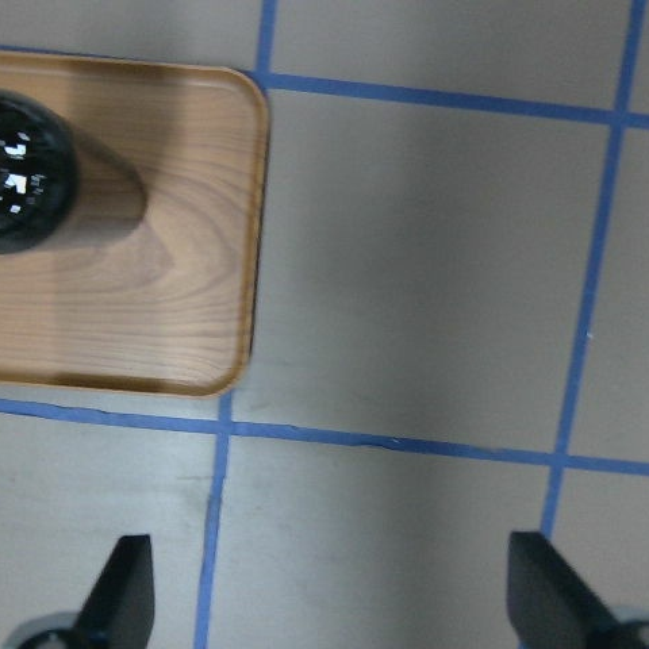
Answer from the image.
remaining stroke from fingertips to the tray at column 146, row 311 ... 27.8 cm.
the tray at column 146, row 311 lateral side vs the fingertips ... Left.
